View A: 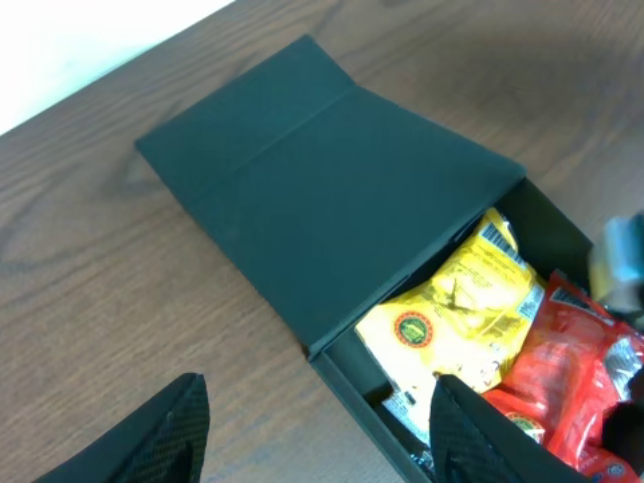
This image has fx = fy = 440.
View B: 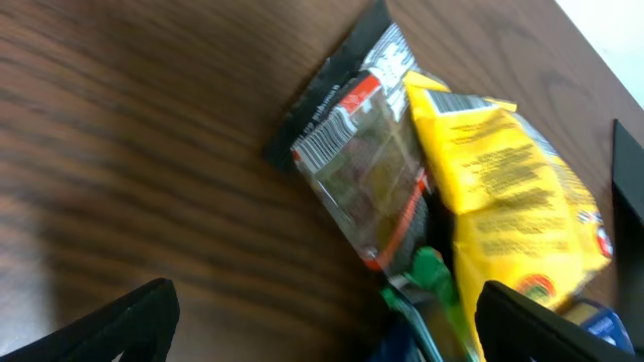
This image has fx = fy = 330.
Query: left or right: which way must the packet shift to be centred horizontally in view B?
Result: Left
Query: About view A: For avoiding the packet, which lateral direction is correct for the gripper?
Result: Left
